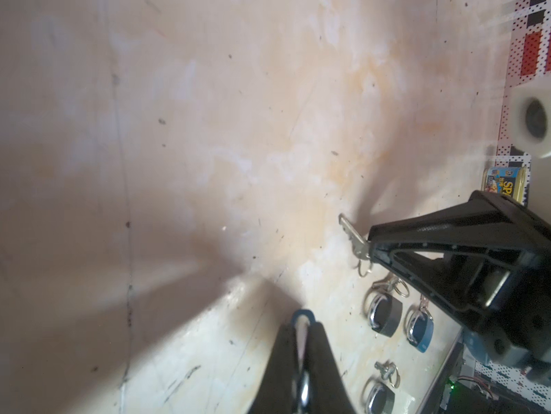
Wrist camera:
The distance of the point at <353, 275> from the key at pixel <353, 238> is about 2.8 cm.
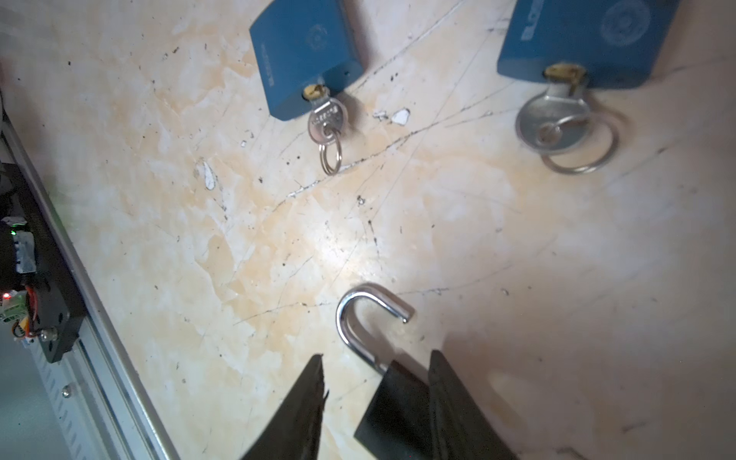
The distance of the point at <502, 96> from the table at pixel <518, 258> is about 5.2 cm.
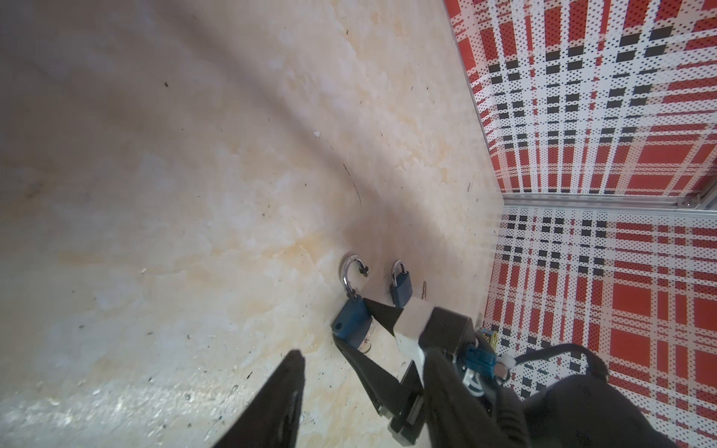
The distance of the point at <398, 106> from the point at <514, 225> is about 76.5 cm.
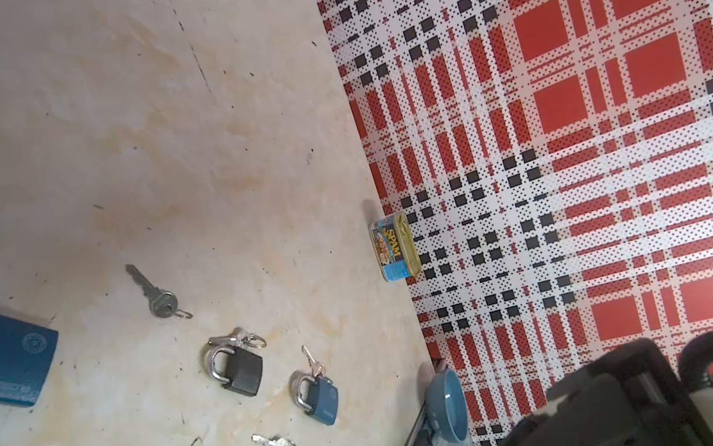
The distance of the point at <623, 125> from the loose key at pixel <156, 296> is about 68.3 cm.
